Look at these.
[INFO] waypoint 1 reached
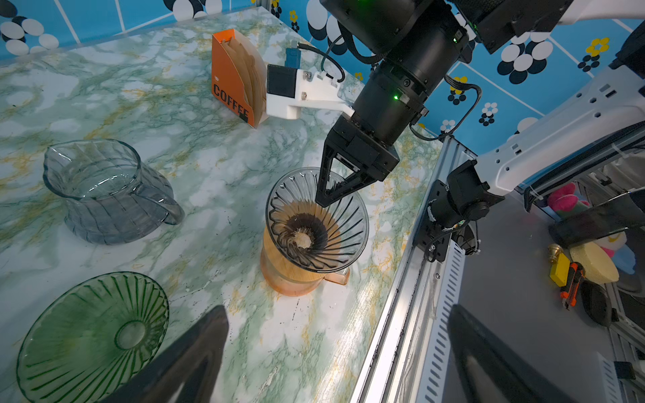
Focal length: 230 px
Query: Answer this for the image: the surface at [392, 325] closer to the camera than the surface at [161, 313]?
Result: no
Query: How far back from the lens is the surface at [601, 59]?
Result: around 47.3cm
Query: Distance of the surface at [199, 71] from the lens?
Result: around 49.0cm
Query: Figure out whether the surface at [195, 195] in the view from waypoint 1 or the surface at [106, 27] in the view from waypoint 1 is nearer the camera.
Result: the surface at [195, 195] in the view from waypoint 1
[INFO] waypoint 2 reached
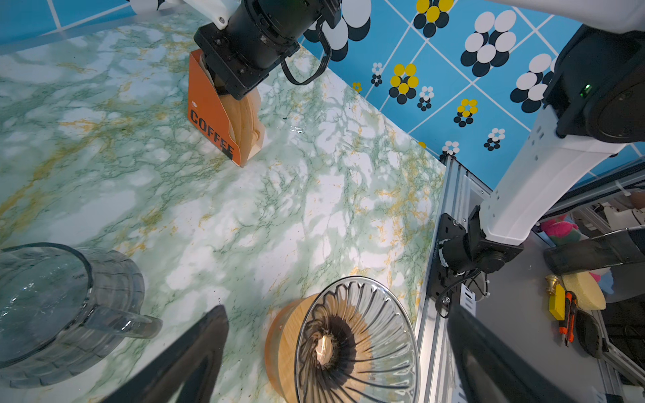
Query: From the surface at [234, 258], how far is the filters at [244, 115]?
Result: around 19.3cm
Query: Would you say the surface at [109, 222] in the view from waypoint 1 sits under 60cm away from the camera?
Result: yes
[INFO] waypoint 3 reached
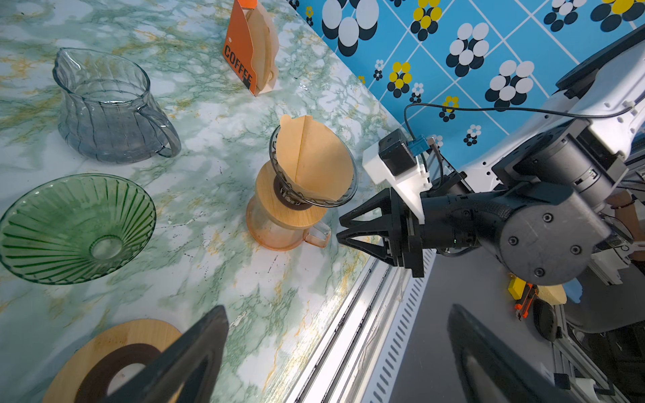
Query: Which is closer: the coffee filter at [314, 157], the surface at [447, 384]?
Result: the coffee filter at [314, 157]
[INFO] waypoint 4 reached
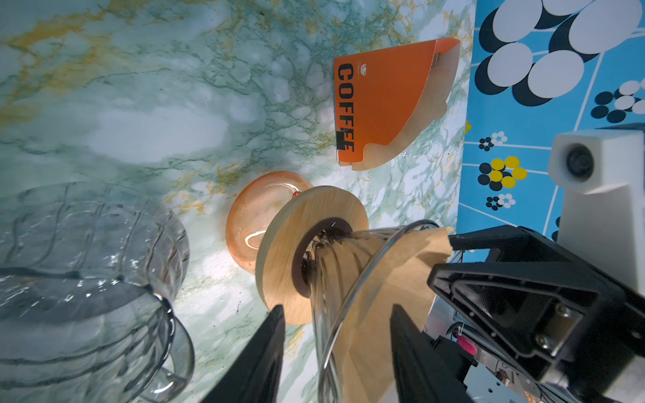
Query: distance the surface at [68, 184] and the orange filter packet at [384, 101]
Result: around 24.3cm
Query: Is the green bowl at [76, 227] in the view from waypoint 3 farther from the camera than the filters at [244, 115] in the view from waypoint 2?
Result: no
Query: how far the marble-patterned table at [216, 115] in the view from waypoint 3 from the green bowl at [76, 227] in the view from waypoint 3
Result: around 24.4cm
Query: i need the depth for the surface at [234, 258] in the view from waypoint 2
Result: around 31.3cm
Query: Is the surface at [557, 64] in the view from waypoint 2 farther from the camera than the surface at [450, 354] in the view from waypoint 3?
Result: no
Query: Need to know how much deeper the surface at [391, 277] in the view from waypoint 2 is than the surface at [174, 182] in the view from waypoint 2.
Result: around 8.4cm
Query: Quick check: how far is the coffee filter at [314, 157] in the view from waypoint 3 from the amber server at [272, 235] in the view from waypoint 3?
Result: around 11.7cm
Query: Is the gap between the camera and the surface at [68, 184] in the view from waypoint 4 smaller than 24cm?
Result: yes
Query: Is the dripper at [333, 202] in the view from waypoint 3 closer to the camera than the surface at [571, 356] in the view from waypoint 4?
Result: no
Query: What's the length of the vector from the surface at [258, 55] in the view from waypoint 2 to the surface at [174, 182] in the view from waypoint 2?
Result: around 21.0cm
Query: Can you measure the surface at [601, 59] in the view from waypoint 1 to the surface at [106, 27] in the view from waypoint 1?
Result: around 104.1cm
